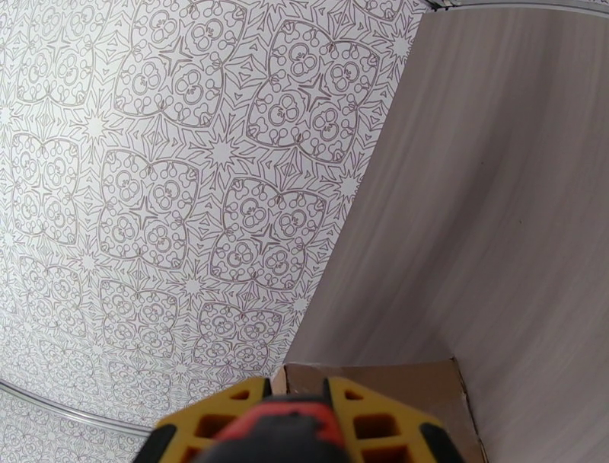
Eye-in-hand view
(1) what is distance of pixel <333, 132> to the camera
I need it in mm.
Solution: 464 millimeters
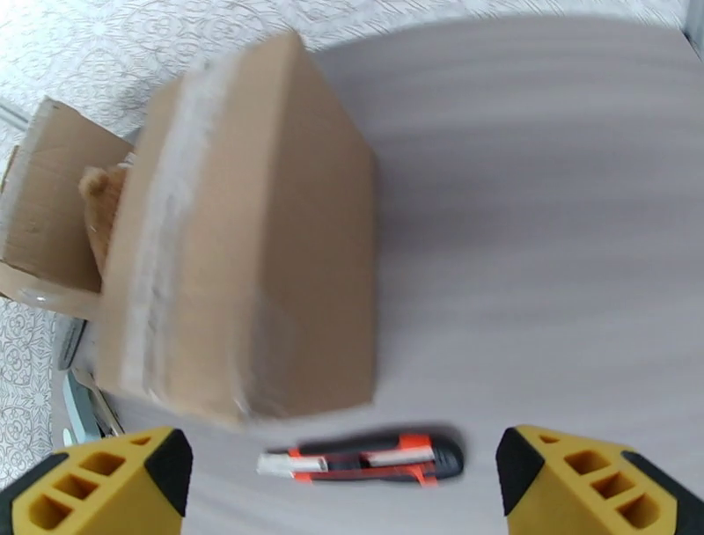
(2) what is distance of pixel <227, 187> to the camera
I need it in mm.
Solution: 175 millimeters
